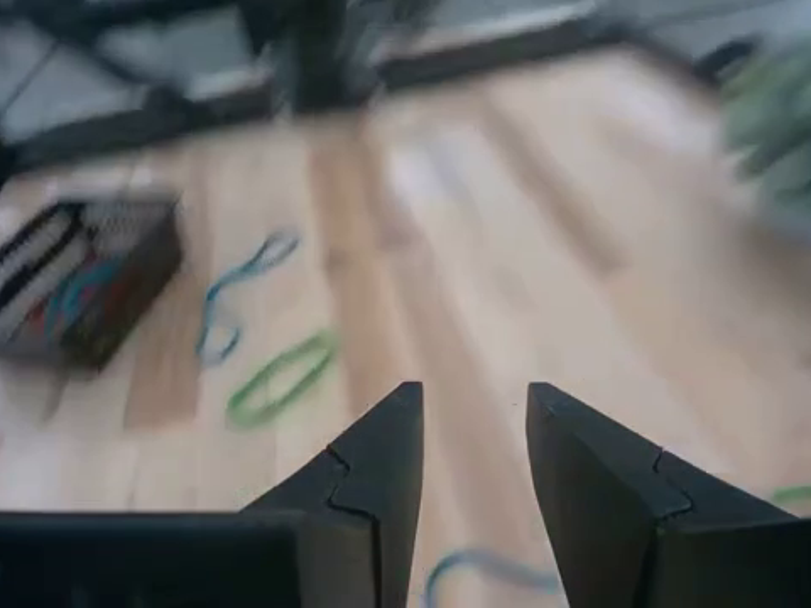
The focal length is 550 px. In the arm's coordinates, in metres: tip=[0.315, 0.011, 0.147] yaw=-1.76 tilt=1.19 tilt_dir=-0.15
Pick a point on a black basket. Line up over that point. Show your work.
Black basket: at (48, 304)
Where the gripper would land: below the image
Error right in the image ~ -0.304 m
Error up in the image ~ 0.225 m
Image right, in the arm's axes = (cos(yaw), sin(yaw)) = (cos(-1.76), sin(-1.76)) = (-0.188, -0.982)
Image up, in the arm's axes = (-sin(yaw), cos(yaw)) = (0.982, -0.188)
Move = error right * image right + error up * image up = -0.304 * (-0.188, -0.982) + 0.225 * (0.982, -0.188) = (0.278, 0.256) m
Goal = tip + move = (0.315, 0.011) + (0.278, 0.256) = (0.593, 0.267) m
Distance to move = sqrt(0.278**2 + 0.256**2) = 0.378 m
Lined up before the move (within 0.02 m)? 0.378 >= 0.02, so no
